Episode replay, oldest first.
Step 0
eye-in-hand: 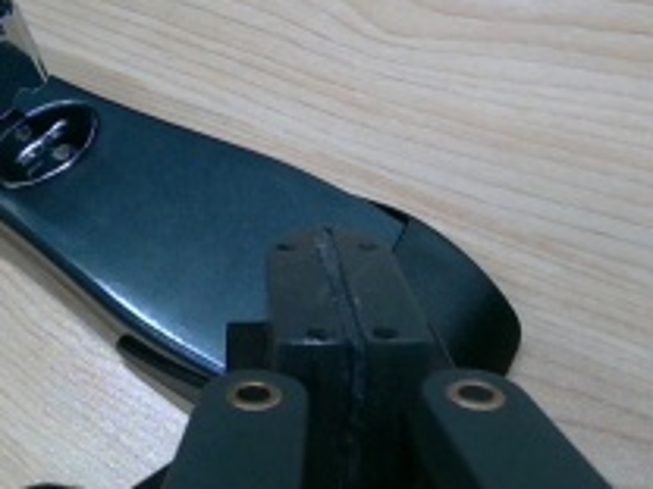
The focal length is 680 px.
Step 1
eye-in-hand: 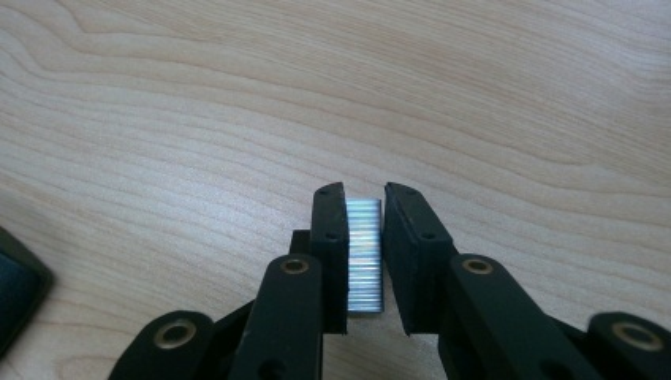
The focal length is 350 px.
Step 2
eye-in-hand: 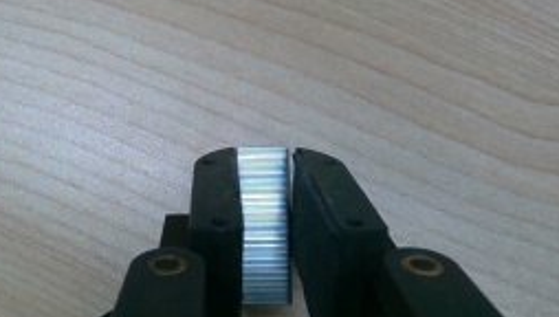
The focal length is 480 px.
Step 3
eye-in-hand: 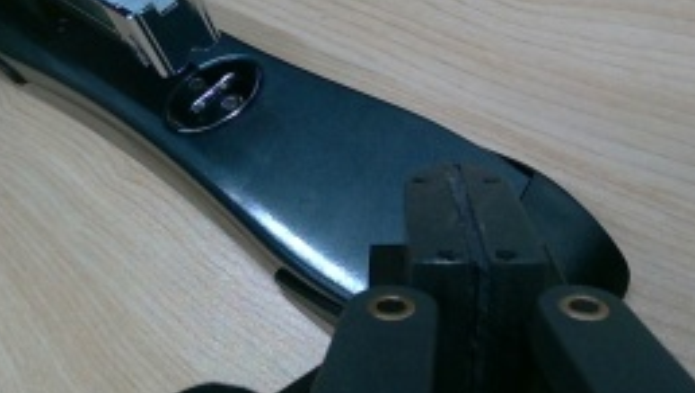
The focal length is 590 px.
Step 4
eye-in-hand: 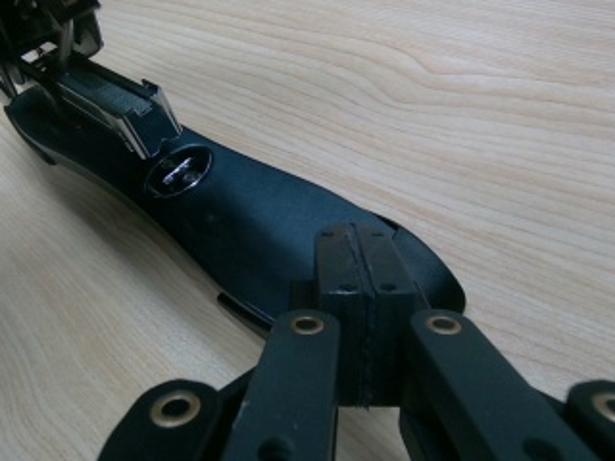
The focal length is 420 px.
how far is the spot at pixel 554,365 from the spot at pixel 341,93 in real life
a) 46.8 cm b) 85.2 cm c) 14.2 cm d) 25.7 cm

c

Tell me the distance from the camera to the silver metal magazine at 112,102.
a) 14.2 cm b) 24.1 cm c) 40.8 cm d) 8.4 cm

a

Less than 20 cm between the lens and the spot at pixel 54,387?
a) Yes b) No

a

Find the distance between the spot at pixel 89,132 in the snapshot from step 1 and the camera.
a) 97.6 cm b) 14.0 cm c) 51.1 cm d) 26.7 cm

b

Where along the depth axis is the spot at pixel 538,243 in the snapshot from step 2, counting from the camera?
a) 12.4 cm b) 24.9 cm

a

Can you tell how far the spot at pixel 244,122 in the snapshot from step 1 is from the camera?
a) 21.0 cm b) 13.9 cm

b

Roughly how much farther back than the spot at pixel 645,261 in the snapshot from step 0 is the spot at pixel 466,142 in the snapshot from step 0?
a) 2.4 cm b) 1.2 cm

a

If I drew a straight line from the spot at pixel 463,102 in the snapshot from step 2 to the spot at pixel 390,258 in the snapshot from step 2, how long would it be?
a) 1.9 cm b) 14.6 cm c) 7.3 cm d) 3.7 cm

c

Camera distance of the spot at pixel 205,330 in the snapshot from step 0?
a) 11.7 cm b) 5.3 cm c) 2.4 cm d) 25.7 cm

a

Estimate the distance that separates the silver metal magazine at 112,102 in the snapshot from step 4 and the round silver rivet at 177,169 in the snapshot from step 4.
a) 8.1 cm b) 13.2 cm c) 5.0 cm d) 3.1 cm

d

